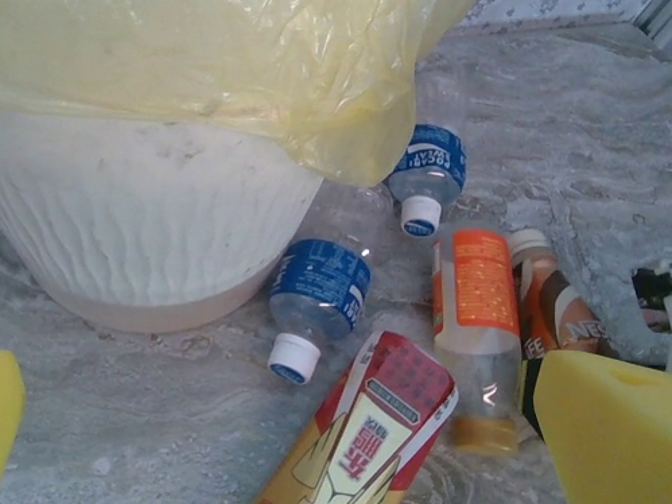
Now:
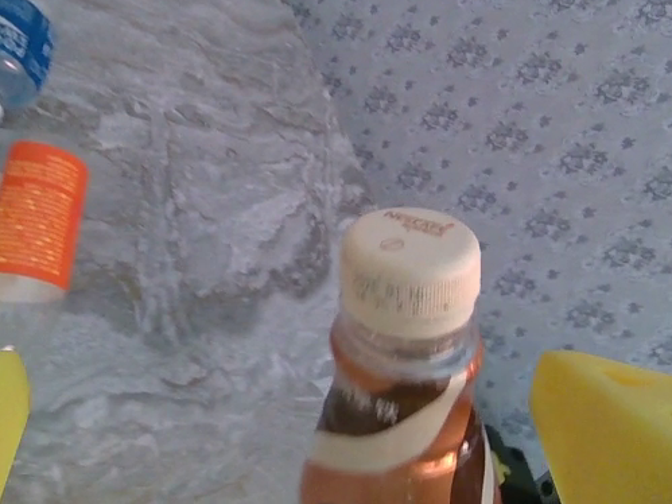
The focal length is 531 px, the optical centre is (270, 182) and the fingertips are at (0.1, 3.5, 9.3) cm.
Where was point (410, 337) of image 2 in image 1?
out of view
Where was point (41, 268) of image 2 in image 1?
[501, 321]
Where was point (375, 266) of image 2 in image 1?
out of view
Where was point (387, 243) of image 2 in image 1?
out of view
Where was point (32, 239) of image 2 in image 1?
[489, 300]
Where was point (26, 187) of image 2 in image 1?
[473, 263]
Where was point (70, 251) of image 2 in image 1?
[515, 308]
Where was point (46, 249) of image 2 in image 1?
[500, 307]
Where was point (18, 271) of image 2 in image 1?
[486, 324]
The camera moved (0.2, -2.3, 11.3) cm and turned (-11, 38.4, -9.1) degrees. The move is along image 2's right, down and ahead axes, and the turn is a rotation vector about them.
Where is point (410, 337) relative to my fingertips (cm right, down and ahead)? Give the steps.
In image 1: out of view, so can't triangulate
Depth by eye: about 11.5 cm
Right of the camera = (x - centre x) * depth / focal length = (410 - 270) * 11.5 / 531 = 3.0 cm
Down from the camera = (y - centre y) * depth / focal length = (337 - 182) * 11.5 / 531 = 3.4 cm
Offset = (right, down, depth) - fingertips = (3.0, 3.4, 11.5) - (0.1, 3.5, 9.3) = (2.9, -0.1, 2.2) cm
Between the fingers? no
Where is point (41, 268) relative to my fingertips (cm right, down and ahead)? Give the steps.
In image 1: (501, 321)
Lens distortion: small
With the camera's turn undone = (501, 321) rotated by (11, -38.4, 9.1) degrees = (113, 213)
Parallax in x = 113 - 41 = 72 px
Pixels from centre = 113 - 270 = -157 px
Depth = (focal length * move right - pixels from centre * move ahead) / parallax = (531 * 0.2 - (-157) * 11.3) / 72 = (106.2 - (-1774.1)) / 72 = 1880.3 / 72 = 26.1 cm
Right of the camera: about -11.4 cm
Down from the camera: about 4.3 cm
Offset = (right, down, depth) - fingertips = (-11.4, 4.3, 26.1) - (0.1, 3.5, 9.3) = (-11.5, 0.8, 16.8) cm
Between the fingers? no
